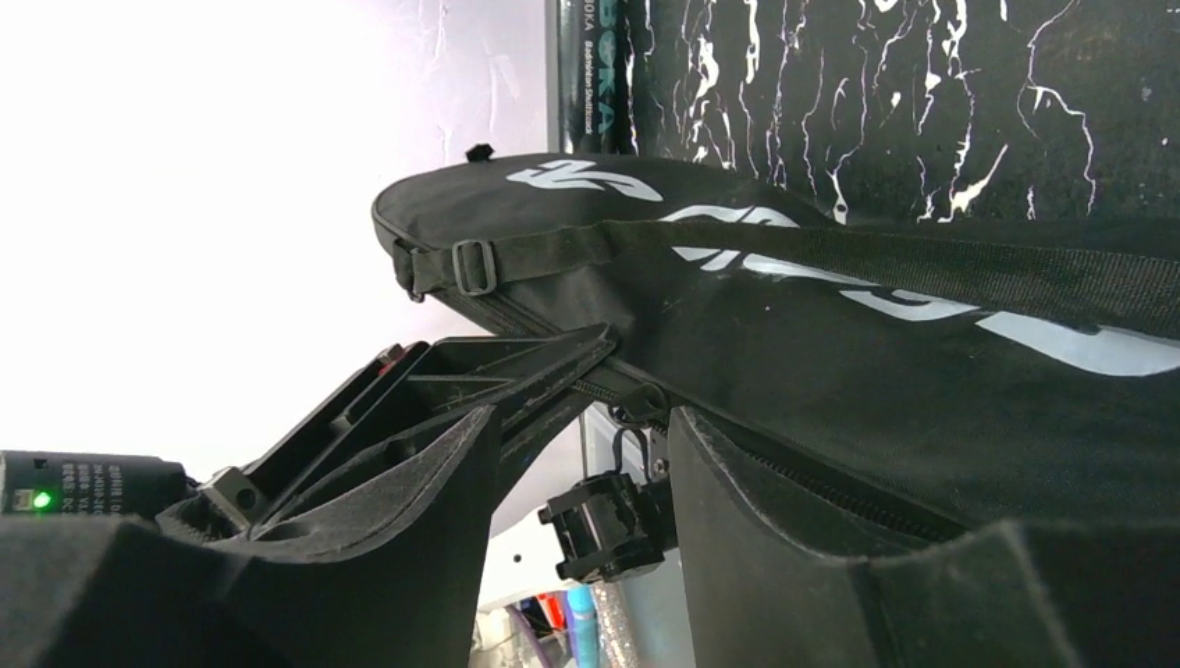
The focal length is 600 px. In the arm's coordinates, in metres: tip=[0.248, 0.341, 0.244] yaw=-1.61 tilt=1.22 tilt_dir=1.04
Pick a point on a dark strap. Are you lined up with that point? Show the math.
Dark strap: at (1074, 285)
Going straight down, the gripper lands at: (1138, 304)
Offset right in the picture ≈ 0.019 m, ignoring height (the point only appears left of the landing spot because of the viewpoint)
Offset up in the picture ≈ 0.023 m
Picture right, in the arm's axes = (cos(yaw), sin(yaw)) = (cos(-1.61), sin(-1.61)) = (-0.039, -0.999)
Picture up, in the arm's axes = (-sin(yaw), cos(yaw)) = (0.999, -0.039)
Move = offset right × picture right + offset up × picture up = 0.019 × (-0.039, -0.999) + 0.023 × (0.999, -0.039) = (0.022, -0.020) m
Goal = tip + move = (0.248, 0.341) + (0.022, -0.020) = (0.270, 0.321) m
Distance to move = √(0.022² + (-0.020)²) = 0.030 m
Lined up (within 0.02 m)? 0.030 ≥ 0.02, so no
